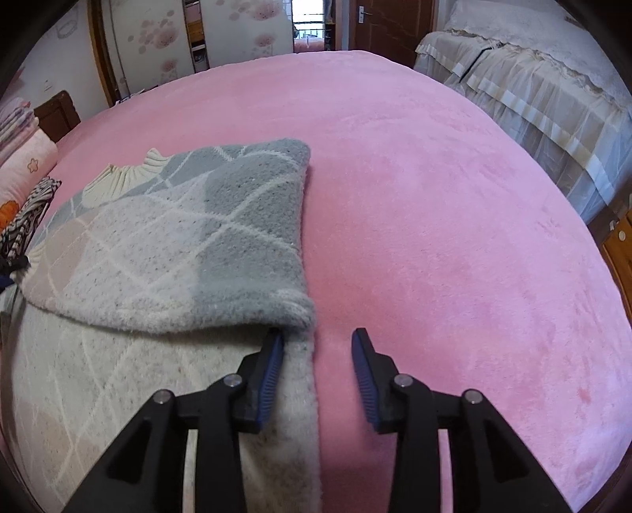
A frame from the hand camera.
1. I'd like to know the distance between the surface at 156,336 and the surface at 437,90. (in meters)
Approximately 0.66 m.
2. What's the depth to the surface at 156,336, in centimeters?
Somewhere near 11 cm.
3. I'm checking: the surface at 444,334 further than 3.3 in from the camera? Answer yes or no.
yes
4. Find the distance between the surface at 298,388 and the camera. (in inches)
Close to 4 in.
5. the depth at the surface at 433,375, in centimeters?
Approximately 11 cm.
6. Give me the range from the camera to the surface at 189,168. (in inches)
8 in, roughly.
